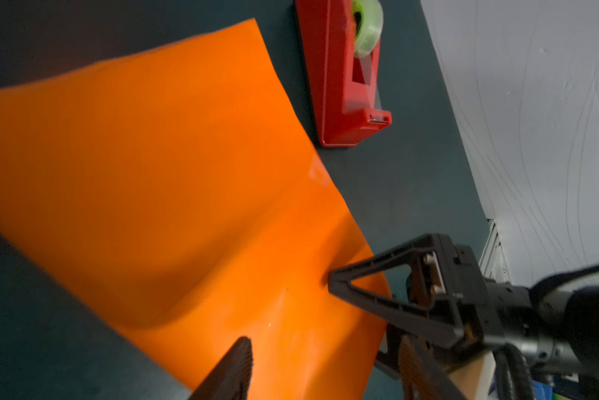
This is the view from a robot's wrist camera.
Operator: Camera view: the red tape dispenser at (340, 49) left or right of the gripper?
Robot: right
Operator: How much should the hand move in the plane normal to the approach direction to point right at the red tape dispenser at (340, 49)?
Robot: right 13 mm, then up 113 mm
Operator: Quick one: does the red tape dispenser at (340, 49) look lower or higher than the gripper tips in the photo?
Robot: higher
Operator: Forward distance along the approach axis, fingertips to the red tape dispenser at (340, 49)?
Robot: 207 mm
